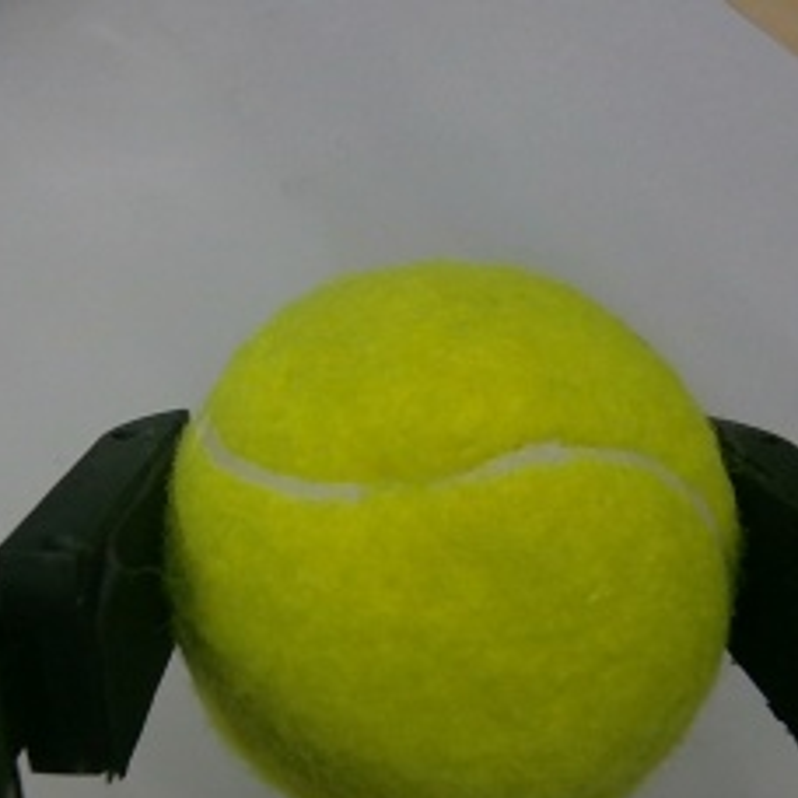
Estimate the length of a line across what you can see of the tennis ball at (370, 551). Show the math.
Actual size ≈ 5.9 cm
Edges: (169, 551), (733, 551)
Apparent size = 733 − 169 = 564 px
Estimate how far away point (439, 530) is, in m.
0.067
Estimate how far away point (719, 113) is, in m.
0.218
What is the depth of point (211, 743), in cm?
16.8
